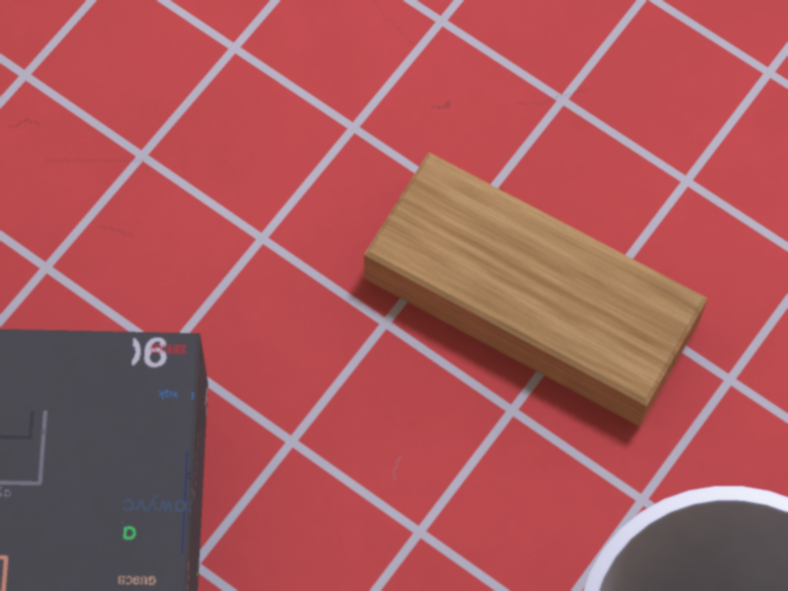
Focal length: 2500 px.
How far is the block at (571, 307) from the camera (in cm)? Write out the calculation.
Physical span ~ 8.3 cm
Endpoints: (391, 211), (675, 363)
Span in the image = sqrt((675 - 391)**2 + (363 - 211)**2) = 322 px
Distance = focal length * physical span / span in the image = 2500 * 8.3 / 322 = 64.4 cm
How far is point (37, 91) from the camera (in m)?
0.682
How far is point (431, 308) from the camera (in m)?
0.654
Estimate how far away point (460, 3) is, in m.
0.694
